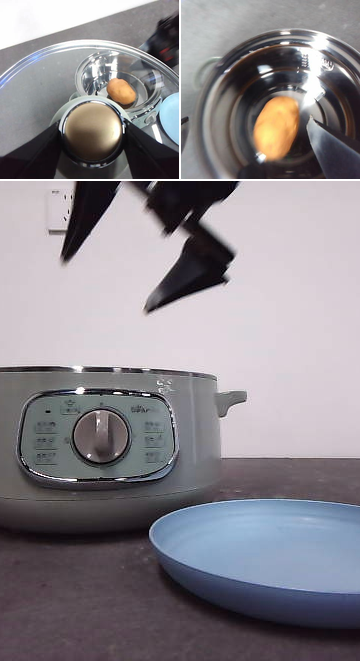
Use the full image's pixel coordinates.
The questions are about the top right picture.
Query: Give the straight-line distance between the orange-brown potato at <276, 127> and the tool tip.
Result: roughly 10.1 centimeters
